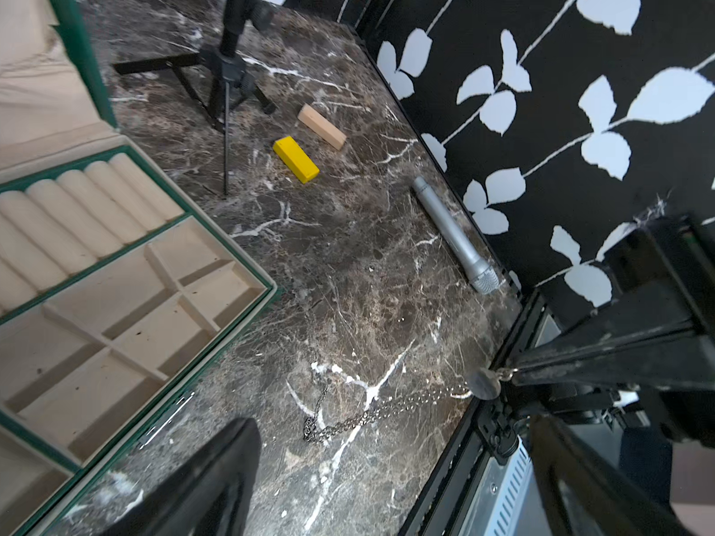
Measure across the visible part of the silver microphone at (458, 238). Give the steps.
Actual span ≈ 23.4 cm
Edge pixels: (420, 176), (491, 291)
Span in the image = √((491 - 420)² + (291 - 176)²) = 135 px
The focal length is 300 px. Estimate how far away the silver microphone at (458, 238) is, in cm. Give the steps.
Depth = focal length × actual span / span in the image = 300 × 23.4 / 135 = 52.0 cm
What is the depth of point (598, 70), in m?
0.534
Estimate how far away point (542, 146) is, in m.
0.623
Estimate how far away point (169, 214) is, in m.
0.237
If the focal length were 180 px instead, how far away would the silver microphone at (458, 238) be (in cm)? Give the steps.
Depth = focal length × actual span / span in the image = 180 × 23.4 / 135 = 31.2 cm
